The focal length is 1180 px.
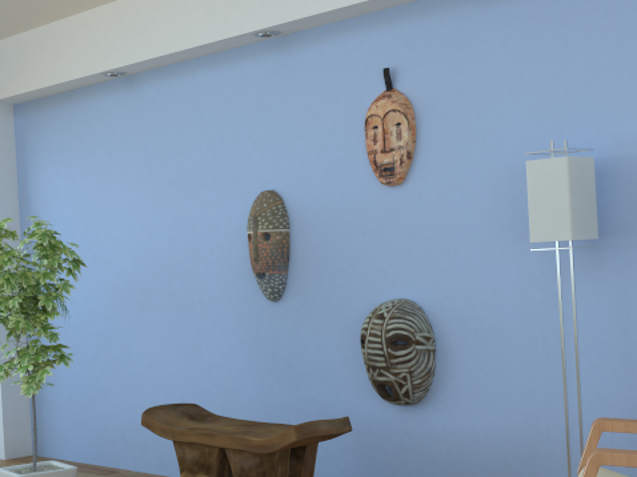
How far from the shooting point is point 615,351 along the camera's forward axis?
4.48m

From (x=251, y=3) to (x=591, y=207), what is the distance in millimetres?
1955

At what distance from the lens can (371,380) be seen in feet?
16.8

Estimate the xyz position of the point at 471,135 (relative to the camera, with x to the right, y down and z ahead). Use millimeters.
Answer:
(618, -420, 4904)

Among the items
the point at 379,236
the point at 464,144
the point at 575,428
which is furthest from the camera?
the point at 379,236

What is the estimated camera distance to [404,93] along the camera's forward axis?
514 cm

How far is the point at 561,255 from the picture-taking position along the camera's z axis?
4.63m

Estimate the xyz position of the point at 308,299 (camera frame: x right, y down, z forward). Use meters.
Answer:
(-0.05, 0.29, 5.56)

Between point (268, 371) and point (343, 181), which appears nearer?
point (343, 181)

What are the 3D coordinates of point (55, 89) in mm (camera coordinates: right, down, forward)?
(-1534, -868, 6815)

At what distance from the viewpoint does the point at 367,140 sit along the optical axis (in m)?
5.24

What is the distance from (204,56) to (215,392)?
172 centimetres

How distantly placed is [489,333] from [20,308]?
2079 mm

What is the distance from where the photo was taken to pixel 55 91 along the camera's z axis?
270 inches

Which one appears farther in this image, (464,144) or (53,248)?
(53,248)

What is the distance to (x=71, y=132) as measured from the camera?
6.86 meters

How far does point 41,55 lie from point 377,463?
10.2 ft

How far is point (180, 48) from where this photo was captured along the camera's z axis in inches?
230

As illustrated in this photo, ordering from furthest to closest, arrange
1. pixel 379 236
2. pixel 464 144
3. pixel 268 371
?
1. pixel 268 371
2. pixel 379 236
3. pixel 464 144

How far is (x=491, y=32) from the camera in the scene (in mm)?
4824

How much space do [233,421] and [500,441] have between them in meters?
1.15

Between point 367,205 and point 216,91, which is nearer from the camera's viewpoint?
point 367,205

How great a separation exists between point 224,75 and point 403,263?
146cm
